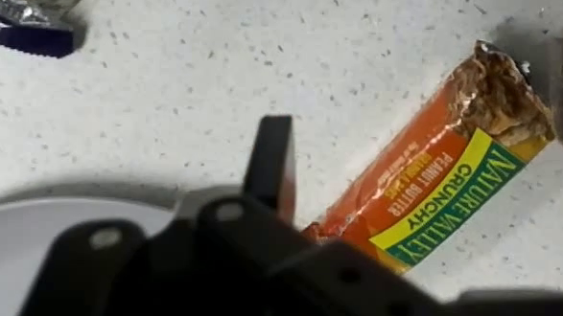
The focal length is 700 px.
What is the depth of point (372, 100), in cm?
28.9
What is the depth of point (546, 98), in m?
0.284
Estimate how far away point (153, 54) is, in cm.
28.7
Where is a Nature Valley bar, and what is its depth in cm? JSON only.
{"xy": [436, 172], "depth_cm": 27.1}
